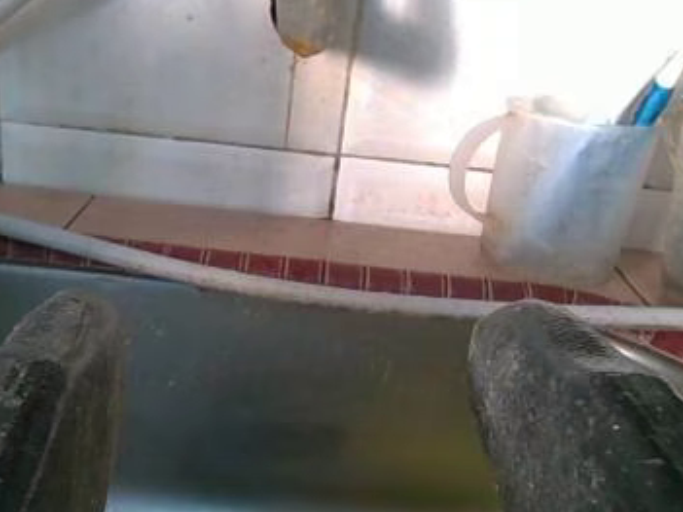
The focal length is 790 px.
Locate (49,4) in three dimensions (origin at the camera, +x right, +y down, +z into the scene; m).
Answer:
(-0.150, -0.130, 0.392)

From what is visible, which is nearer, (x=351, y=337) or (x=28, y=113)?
(x=351, y=337)

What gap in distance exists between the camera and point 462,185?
43.4cm

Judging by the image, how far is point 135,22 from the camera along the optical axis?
0.398 metres

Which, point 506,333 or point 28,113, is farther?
point 28,113

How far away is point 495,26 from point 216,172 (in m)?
0.160

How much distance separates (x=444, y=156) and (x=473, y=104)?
1.20 inches

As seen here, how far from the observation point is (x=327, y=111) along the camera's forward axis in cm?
42.1

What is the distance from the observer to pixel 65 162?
420 millimetres

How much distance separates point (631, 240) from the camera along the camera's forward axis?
0.410 meters

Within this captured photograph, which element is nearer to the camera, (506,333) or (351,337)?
(506,333)

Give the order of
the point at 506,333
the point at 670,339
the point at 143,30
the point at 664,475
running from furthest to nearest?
the point at 143,30, the point at 670,339, the point at 506,333, the point at 664,475

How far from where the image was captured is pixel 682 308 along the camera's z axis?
1.197ft

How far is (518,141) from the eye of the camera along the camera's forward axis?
38.2cm

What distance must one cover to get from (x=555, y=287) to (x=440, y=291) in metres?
0.057

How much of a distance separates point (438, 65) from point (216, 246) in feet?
0.482

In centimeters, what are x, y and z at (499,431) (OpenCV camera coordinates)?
(1.8, 2.1, 9.6)

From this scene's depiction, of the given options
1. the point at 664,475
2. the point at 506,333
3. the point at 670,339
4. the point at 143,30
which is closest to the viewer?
the point at 664,475

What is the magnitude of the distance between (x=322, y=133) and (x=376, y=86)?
0.037m

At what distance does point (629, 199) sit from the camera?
380mm

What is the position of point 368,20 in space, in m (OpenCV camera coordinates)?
(0.012, -0.119, 0.406)

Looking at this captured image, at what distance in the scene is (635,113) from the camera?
1.189 feet

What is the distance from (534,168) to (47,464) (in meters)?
0.340
